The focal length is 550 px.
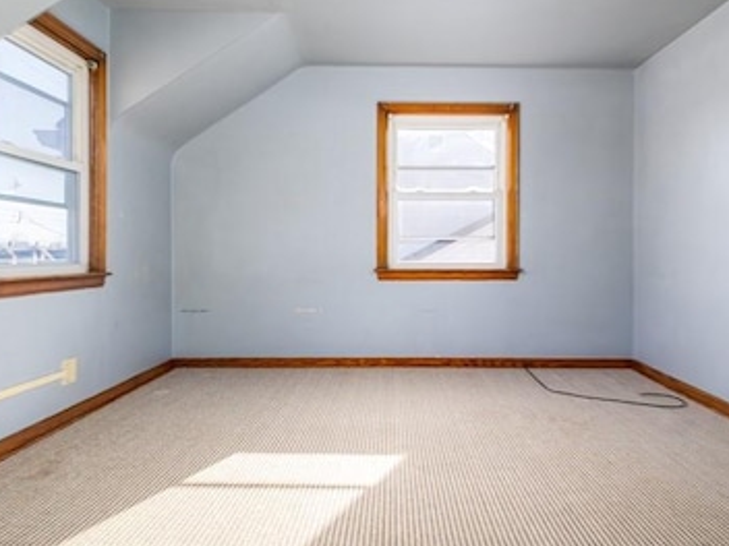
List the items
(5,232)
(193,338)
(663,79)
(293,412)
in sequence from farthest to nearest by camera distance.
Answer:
1. (193,338)
2. (663,79)
3. (293,412)
4. (5,232)

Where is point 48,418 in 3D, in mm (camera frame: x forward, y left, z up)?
(2742, 1489, -690)

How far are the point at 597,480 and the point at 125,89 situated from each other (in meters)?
3.20

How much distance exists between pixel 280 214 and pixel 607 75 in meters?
2.71

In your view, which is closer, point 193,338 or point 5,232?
point 5,232

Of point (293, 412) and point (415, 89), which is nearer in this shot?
point (293, 412)

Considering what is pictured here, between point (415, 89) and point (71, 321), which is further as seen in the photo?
point (415, 89)

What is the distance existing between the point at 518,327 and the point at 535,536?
2.64m

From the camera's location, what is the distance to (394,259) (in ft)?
14.1

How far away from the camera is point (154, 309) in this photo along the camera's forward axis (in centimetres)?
398

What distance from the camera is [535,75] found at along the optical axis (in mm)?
4098

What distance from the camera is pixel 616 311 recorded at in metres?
4.10

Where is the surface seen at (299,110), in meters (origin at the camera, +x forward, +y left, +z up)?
(4.20, 0.48, 1.24)

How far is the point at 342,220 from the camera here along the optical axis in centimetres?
421

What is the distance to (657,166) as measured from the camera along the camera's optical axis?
12.1 feet

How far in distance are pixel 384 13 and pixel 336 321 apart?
7.17ft

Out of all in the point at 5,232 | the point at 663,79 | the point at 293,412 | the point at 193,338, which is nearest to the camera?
the point at 5,232

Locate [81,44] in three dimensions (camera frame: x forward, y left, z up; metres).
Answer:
(2.98, 1.48, 1.21)

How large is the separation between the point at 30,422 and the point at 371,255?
2.38 meters

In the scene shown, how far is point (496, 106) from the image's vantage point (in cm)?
412

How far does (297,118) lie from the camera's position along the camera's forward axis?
420 cm

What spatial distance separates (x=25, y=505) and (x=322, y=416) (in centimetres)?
135

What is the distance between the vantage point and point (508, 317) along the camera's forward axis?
417 cm
